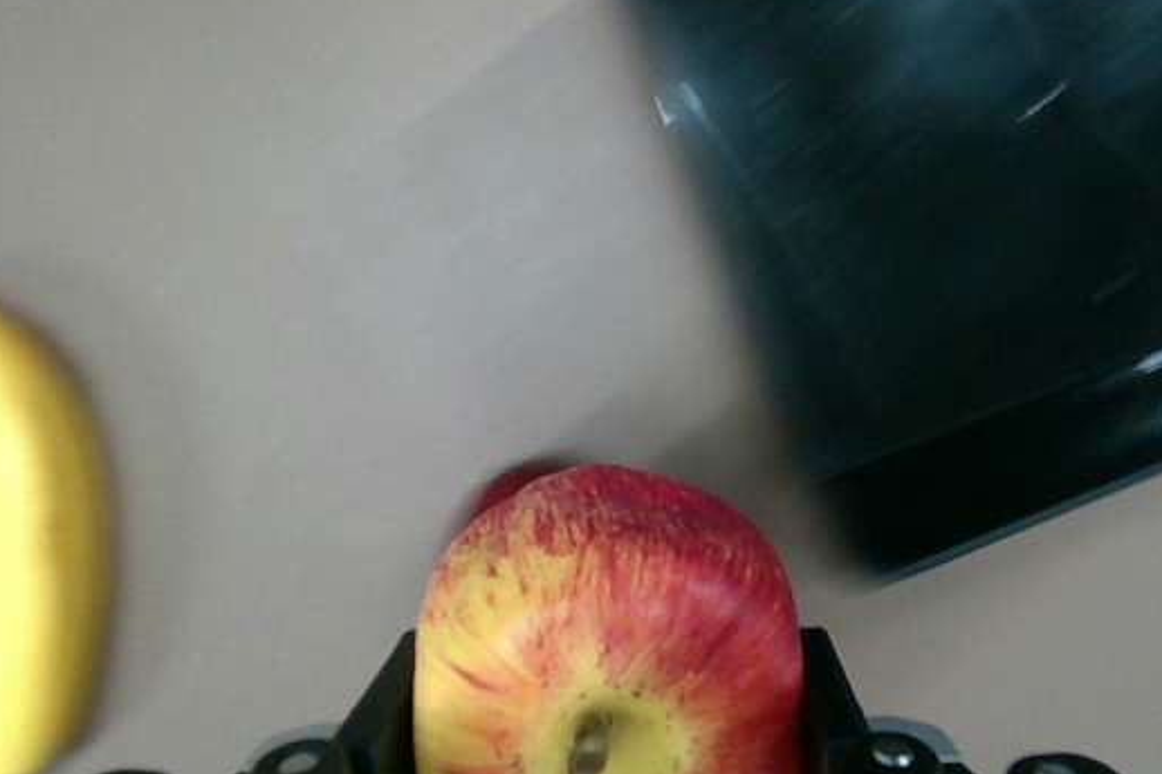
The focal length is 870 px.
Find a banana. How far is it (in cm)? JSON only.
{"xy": [30, 541], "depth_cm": 28.5}
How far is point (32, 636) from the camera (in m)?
0.286
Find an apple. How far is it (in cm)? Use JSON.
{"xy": [609, 689], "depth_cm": 12.6}
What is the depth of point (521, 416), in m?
0.334
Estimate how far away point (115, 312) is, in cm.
31.9
